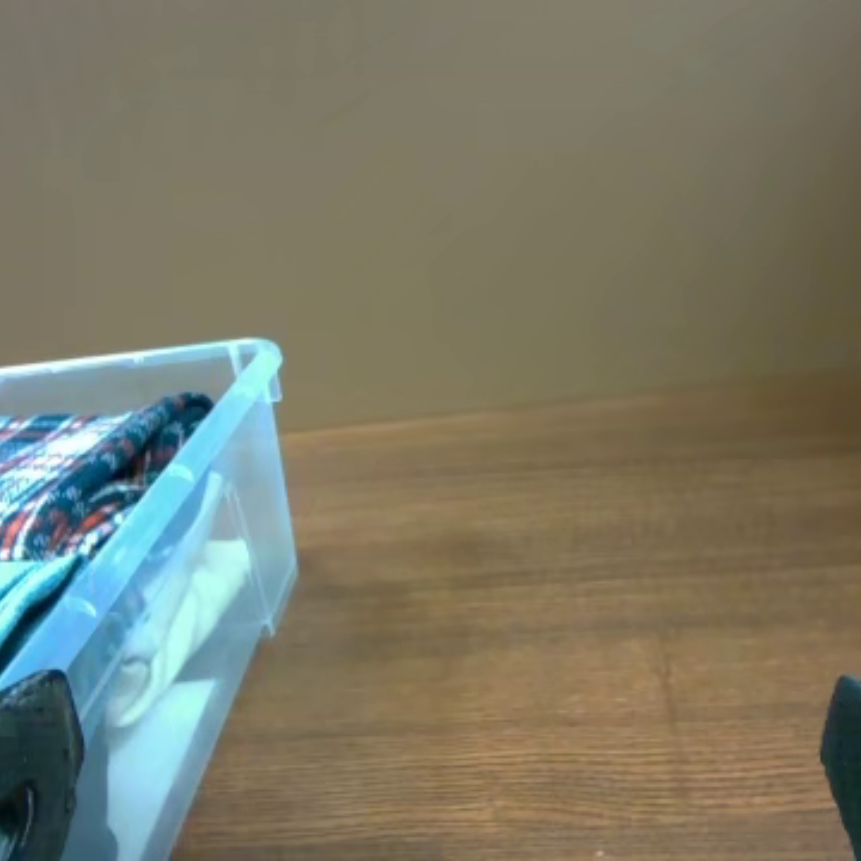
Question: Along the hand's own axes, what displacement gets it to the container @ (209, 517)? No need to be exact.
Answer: 11 centimeters to the left / 10 centimeters down / 21 centimeters forward

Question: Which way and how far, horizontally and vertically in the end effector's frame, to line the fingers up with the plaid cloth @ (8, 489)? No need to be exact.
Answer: 19 centimeters to the left / 8 centimeters down

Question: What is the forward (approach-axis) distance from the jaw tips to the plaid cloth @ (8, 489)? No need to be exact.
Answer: 21 centimeters

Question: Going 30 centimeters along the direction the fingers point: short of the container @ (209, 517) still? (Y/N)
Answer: N

